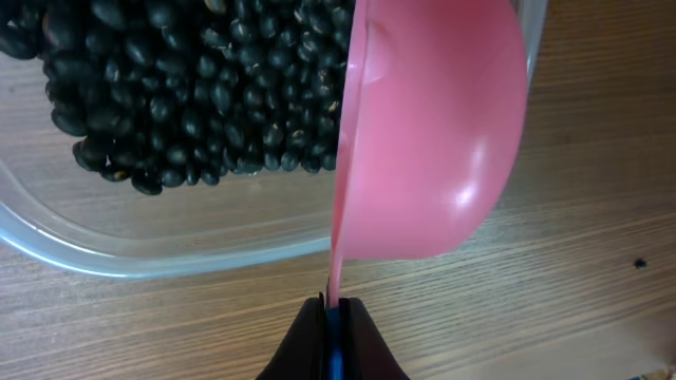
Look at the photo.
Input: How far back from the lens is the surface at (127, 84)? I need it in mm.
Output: 115
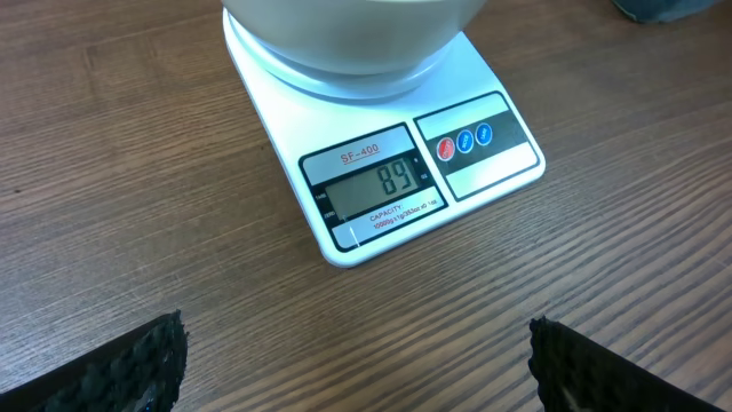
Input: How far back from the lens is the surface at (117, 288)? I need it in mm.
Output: 179
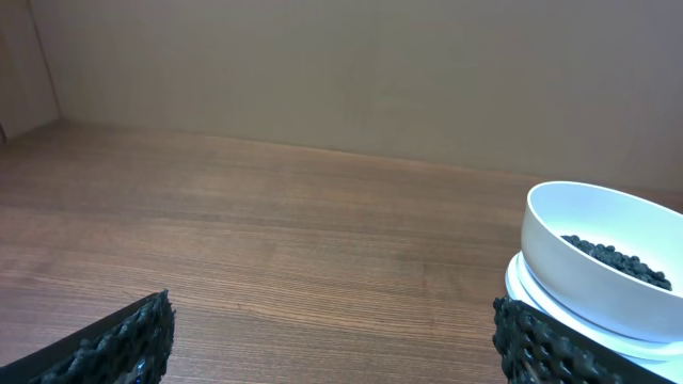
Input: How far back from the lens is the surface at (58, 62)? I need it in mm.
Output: 569
